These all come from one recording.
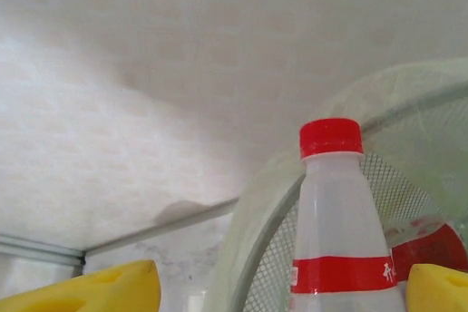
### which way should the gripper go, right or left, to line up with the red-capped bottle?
Right.

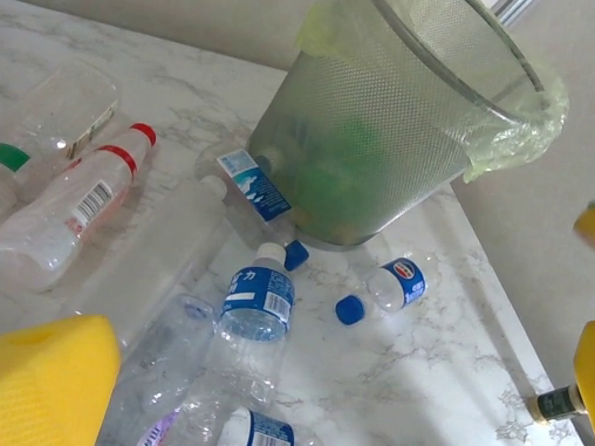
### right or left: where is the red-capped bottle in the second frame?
Left.

